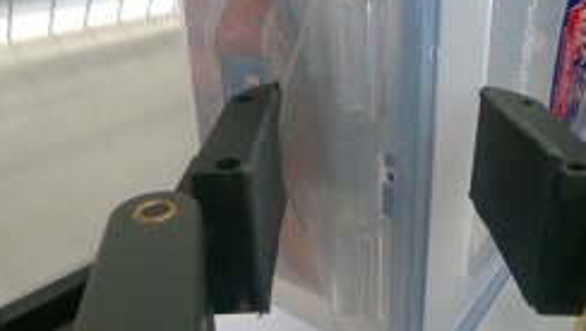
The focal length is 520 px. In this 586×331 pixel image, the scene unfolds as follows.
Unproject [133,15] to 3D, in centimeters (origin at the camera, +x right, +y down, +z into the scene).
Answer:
(-11.8, -11.3, 39.8)

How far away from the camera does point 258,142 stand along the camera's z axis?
90 millimetres

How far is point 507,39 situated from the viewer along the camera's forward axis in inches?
5.73

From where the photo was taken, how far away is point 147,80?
1.199 feet

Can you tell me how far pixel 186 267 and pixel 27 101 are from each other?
0.955 feet

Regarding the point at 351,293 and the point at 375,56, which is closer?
the point at 375,56

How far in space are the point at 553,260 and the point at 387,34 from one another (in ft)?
0.165

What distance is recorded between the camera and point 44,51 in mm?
342

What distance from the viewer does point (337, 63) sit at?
0.110 meters

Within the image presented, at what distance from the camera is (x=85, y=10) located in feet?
1.246

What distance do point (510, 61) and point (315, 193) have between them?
74mm

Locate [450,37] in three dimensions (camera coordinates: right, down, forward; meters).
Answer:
(0.034, -0.028, 0.109)

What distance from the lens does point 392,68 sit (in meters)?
0.100

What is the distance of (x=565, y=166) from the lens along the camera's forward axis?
7.6cm

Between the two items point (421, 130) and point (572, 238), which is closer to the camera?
point (572, 238)

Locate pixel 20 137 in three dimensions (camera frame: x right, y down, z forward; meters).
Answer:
(-0.148, -0.016, 0.301)

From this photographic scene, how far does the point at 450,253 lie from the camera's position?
0.136 metres

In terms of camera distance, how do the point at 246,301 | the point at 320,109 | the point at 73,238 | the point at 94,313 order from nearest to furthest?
1. the point at 94,313
2. the point at 246,301
3. the point at 320,109
4. the point at 73,238

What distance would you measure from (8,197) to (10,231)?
19 mm

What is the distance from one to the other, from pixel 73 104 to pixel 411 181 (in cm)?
27.3

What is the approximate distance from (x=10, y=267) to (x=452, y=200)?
220 mm

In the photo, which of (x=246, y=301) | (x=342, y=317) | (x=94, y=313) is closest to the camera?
(x=94, y=313)

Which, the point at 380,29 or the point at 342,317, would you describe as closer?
the point at 380,29
